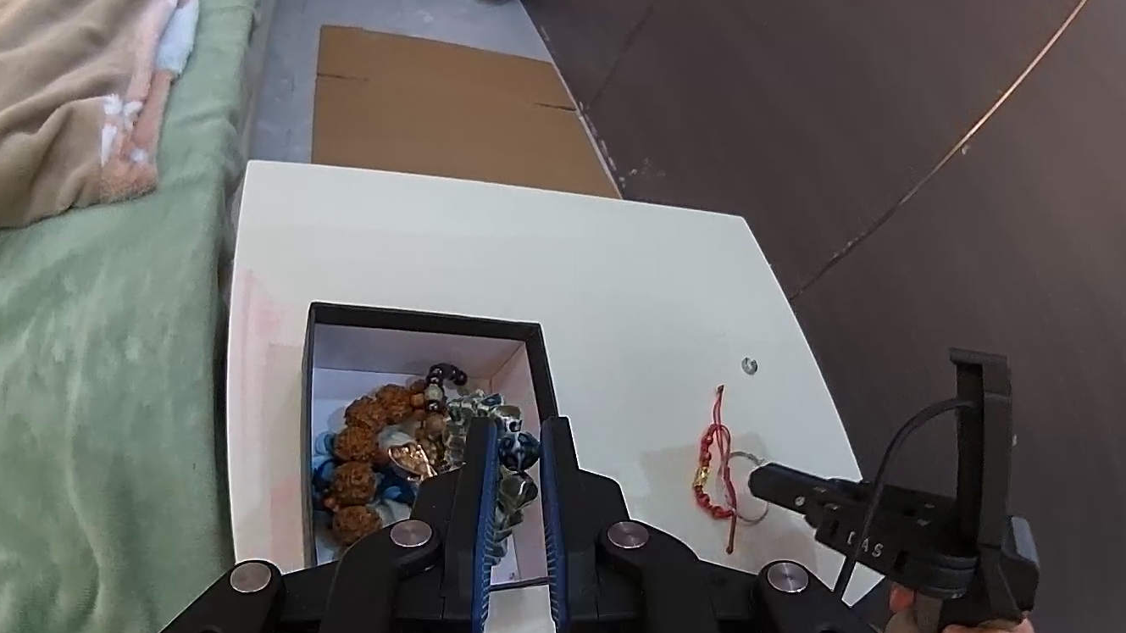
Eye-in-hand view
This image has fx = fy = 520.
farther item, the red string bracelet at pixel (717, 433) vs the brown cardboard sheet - The brown cardboard sheet.
